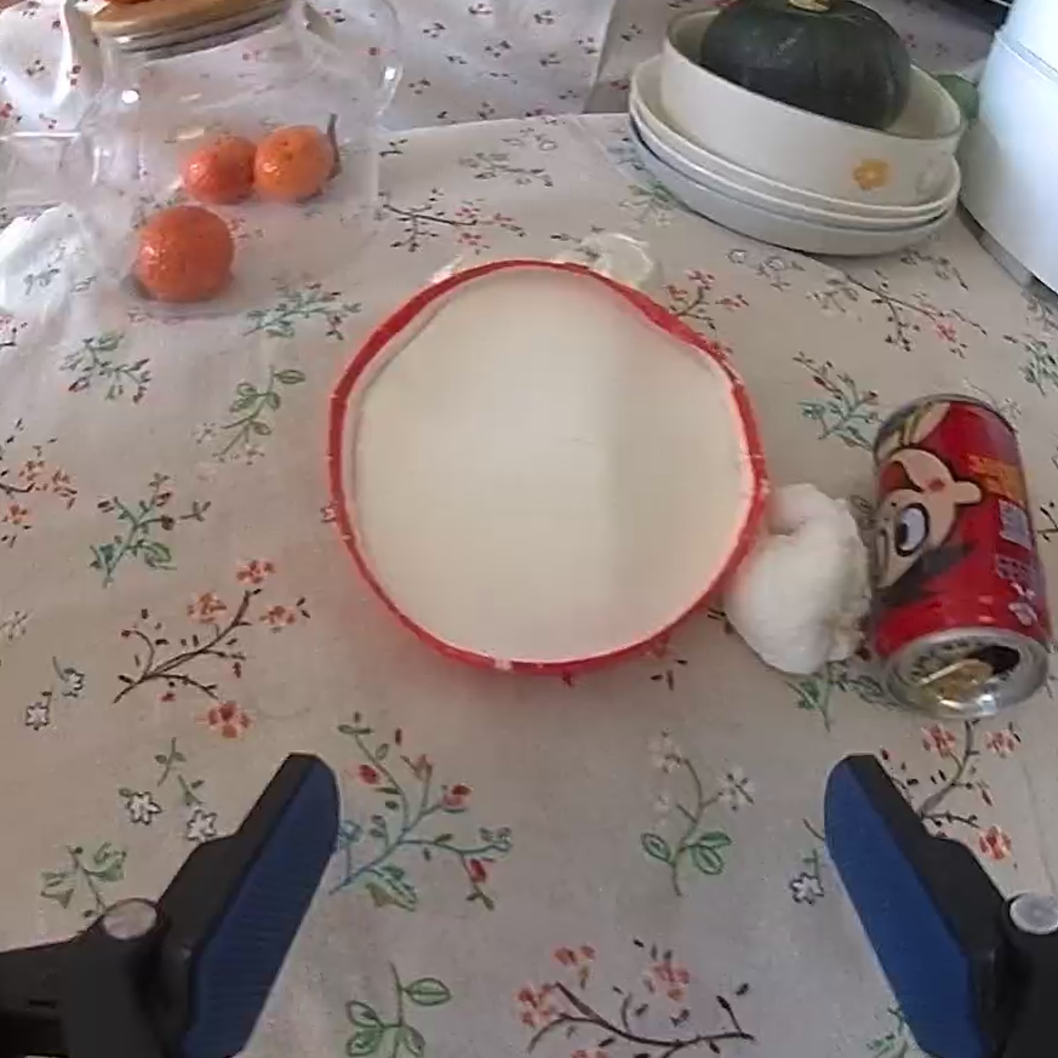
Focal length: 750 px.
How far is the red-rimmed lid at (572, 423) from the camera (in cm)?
20.5
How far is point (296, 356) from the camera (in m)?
0.247
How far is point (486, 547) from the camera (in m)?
0.199
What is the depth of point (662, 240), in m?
0.308
